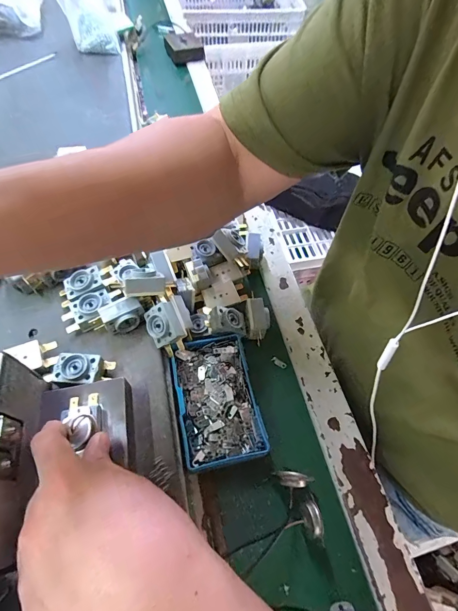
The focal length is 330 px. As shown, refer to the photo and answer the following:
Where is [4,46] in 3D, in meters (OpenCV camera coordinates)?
(-0.428, -0.493, 0.619)

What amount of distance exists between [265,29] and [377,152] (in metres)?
1.476

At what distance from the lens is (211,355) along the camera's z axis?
1.071ft

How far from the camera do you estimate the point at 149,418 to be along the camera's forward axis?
0.914 feet

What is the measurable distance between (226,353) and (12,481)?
7.48 inches

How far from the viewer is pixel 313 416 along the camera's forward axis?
31.6 cm

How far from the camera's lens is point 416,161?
8.65 inches

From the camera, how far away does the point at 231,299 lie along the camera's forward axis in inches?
14.29

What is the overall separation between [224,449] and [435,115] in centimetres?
28.7

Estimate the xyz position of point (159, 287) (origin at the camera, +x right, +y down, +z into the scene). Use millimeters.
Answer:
(-66, -17, 309)

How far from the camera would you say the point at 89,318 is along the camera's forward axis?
30.8cm

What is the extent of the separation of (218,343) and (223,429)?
0.269ft

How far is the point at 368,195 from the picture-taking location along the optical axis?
27.6cm

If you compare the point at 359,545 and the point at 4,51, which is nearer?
the point at 359,545

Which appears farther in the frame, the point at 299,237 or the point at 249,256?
the point at 299,237

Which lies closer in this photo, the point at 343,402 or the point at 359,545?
the point at 359,545

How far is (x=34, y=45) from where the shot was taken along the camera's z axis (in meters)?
0.649

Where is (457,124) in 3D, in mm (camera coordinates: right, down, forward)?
(136, -107, 193)

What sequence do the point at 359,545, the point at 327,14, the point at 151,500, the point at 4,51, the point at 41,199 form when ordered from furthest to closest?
the point at 4,51 → the point at 359,545 → the point at 327,14 → the point at 151,500 → the point at 41,199

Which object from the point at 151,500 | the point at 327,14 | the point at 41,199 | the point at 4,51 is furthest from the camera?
the point at 4,51

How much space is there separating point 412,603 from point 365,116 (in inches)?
13.98

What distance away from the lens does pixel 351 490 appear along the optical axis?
28.0 cm

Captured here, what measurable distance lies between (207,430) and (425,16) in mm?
321
